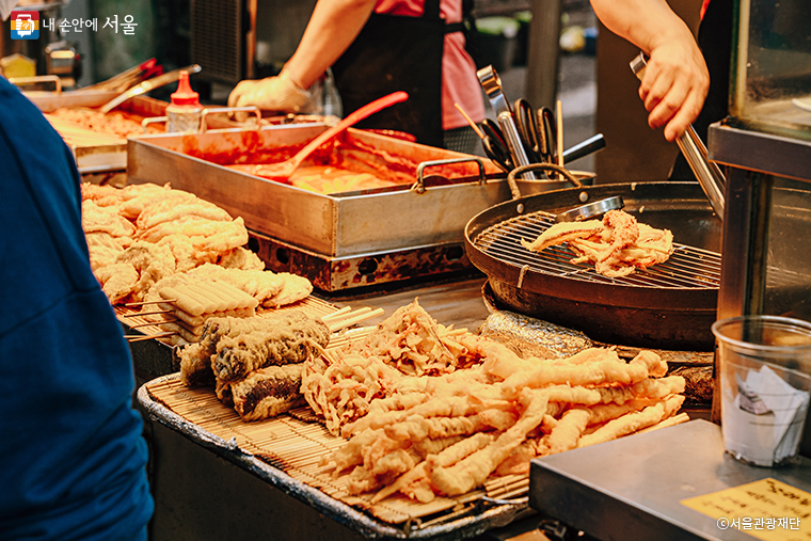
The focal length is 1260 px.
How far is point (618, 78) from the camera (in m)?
2.777
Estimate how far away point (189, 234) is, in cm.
177.9
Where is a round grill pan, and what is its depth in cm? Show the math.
Pixel: (598, 296)
Edges: (465, 249), (717, 283)
Span in the image = √((717 - 465)² + (283 - 249)²) = 254 px
Real span ≈ 29.7 cm
Depth = focal length · real span / span in the image = 1260 · 29.7 / 254 = 147.3 cm
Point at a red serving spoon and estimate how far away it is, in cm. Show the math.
Pixel: (320, 140)
Edges: (243, 172), (406, 93)
Span in the image = √((406 - 243)² + (172 - 93)²) = 181 px
Real span ≈ 30.5 cm
Depth = focal length · real span / span in the image = 1260 · 30.5 / 181 = 212.3 cm
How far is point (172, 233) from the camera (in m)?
1.789
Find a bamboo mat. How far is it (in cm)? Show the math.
Pixel: (297, 450)
Edges: (146, 386), (524, 489)
Span in the image = √((524 - 146)² + (489 - 386)²) = 392 px
Real span ≈ 40.4 cm
Depth = focal length · real span / span in the image = 1260 · 40.4 / 392 = 129.9 cm
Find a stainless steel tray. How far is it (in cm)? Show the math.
Pixel: (326, 210)
Edges: (127, 162), (559, 185)
Span in the image = √((559 - 127)² + (185 - 162)²) = 433 px
Real span ≈ 63.2 cm
Depth = focal length · real span / span in the image = 1260 · 63.2 / 433 = 183.9 cm
